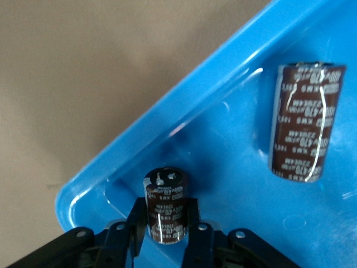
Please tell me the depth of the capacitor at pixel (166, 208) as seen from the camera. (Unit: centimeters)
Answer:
13.2 cm.
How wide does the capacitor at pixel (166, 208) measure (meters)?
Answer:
0.026 m.
